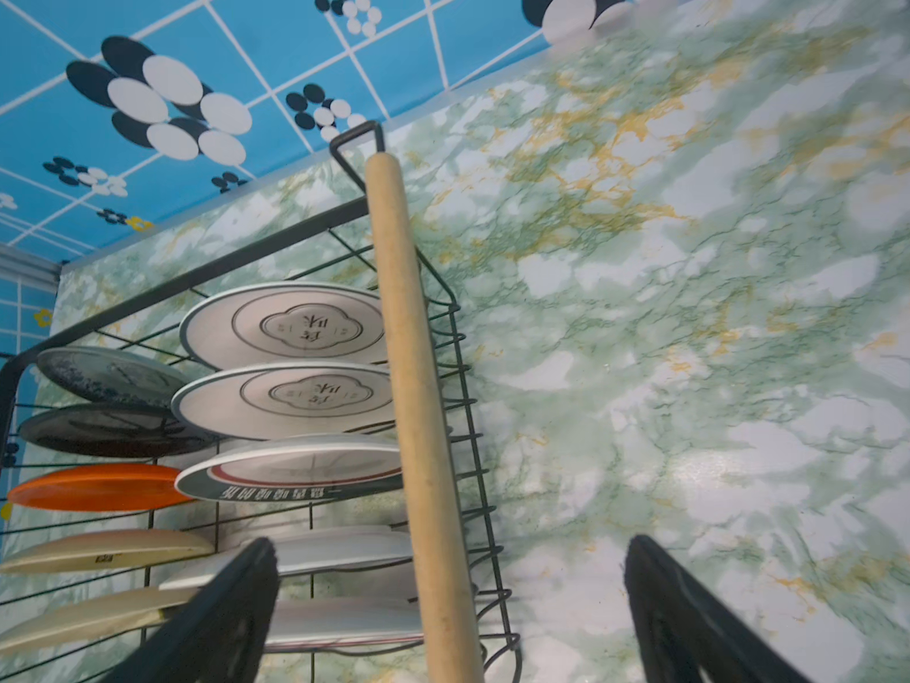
The orange plate at column 113, row 486 sits 32 cm from the camera.
The off-center distance of the black plate at column 105, row 429 from the gripper centerline is 31 cm left.
From the fingertips, the distance to the dish rack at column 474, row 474 comes to 24 cm.
Centering the tool tip on the orange plate at column 113, row 486 calls for a sideways translation of 28 cm left.
The forward distance from the fingertips along the gripper's axis to the black plate at column 105, row 429 is 22 cm.
